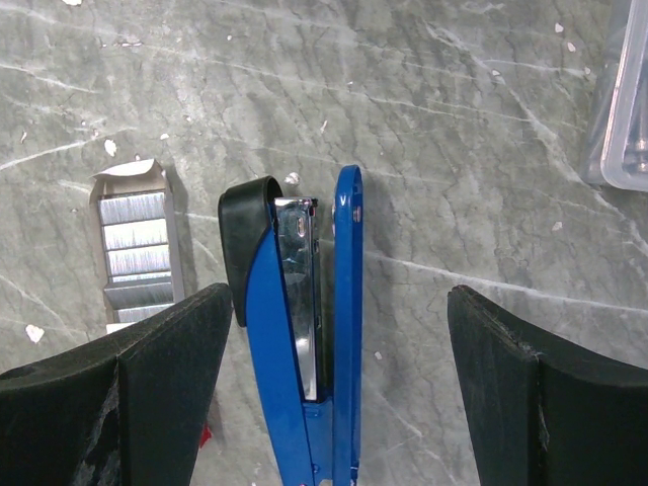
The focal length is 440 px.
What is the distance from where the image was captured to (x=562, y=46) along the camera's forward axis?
198 millimetres

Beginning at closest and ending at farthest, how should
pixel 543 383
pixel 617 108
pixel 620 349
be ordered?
pixel 543 383 → pixel 617 108 → pixel 620 349

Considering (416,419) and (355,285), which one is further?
(416,419)

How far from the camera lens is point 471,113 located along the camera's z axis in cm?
20.6

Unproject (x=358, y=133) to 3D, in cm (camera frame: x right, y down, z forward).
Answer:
(1.7, -5.4, 21.4)

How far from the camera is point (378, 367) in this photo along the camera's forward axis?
220 millimetres

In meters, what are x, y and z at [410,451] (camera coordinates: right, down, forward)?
(0.044, 0.106, 0.221)

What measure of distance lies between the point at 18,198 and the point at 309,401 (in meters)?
0.183

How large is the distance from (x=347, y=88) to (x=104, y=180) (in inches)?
5.14

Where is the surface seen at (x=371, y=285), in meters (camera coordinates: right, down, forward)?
(0.024, 0.021, 0.217)

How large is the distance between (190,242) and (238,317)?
52mm

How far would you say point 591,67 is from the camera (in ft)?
0.648

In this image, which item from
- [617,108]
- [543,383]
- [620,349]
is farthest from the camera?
[620,349]

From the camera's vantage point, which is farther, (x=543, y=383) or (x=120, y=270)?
(x=120, y=270)

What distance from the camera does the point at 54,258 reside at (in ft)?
0.782

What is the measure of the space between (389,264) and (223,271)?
84 mm

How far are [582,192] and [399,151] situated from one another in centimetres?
9.0

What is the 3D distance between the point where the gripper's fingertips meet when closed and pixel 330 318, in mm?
70

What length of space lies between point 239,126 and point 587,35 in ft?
0.565

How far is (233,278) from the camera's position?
0.199 m

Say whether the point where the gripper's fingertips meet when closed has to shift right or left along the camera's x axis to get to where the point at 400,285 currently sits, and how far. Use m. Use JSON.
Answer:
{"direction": "right", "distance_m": 0.033}

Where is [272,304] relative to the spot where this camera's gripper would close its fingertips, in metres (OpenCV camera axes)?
(-0.027, 0.009, 0.048)

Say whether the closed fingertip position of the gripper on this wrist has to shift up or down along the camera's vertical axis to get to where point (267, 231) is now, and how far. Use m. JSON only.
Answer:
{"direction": "up", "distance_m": 0.023}

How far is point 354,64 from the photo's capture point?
211 millimetres

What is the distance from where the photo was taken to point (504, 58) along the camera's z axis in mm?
202

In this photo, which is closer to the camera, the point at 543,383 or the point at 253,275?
the point at 543,383

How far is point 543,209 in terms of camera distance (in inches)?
8.06
